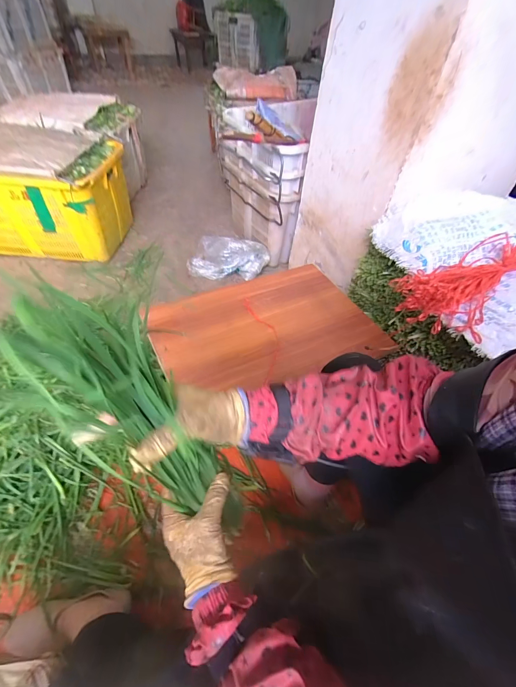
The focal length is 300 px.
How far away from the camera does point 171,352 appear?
2.221 feet

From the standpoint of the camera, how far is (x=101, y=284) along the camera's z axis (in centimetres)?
136.0

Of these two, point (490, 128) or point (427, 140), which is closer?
point (427, 140)

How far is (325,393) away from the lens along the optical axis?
1.132 feet

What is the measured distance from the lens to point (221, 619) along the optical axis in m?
0.269

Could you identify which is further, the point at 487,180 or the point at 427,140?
the point at 487,180

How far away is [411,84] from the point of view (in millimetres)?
746

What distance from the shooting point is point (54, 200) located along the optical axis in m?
1.217

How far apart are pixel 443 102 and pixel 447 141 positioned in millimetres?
131

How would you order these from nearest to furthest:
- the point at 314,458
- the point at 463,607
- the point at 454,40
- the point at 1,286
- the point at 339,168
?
the point at 463,607 < the point at 314,458 < the point at 454,40 < the point at 339,168 < the point at 1,286

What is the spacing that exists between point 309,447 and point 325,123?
3.535 ft

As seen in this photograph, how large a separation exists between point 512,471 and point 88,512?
32.37 inches

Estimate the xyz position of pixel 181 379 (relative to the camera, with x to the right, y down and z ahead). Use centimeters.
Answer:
(-15.9, 7.7, 62.1)

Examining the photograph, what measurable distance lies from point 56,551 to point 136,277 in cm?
107.5

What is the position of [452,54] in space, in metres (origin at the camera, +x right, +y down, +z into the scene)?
(0.425, -0.629, 0.666)

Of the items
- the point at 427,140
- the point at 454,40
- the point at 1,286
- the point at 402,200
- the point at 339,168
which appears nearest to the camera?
the point at 454,40

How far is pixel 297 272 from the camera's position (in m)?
0.934

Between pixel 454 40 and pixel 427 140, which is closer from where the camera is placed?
pixel 454 40

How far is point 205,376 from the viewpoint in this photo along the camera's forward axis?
25.04 inches

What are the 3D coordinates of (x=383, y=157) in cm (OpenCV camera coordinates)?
(34.4, -50.8, 82.9)

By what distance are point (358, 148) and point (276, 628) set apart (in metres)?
1.116

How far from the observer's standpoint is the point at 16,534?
651 mm

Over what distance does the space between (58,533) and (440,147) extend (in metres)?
1.365
